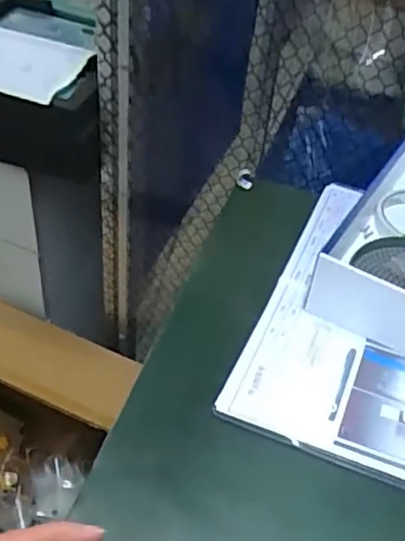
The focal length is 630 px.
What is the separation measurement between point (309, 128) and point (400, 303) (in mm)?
387

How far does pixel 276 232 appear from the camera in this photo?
1.808 ft

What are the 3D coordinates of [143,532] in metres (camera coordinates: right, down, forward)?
(-0.034, 0.152, 0.343)

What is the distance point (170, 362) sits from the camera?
1.389ft

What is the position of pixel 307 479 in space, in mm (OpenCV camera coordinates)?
(64, 127, 360)

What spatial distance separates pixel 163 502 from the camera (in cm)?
35.6

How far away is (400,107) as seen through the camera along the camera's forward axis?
0.711m

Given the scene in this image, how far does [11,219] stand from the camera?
0.984m

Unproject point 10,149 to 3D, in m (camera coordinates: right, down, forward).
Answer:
(-0.254, -0.153, 0.884)

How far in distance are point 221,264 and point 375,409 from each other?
7.20 inches

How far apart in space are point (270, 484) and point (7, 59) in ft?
2.923

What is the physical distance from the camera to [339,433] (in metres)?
0.389

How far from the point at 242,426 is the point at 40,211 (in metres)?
0.630

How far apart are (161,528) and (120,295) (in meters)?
0.647

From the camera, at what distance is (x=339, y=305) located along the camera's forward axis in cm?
46.4

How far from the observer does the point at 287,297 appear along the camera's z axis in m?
0.486

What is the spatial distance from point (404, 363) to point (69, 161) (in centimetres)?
54.4

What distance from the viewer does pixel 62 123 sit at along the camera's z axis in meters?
0.846
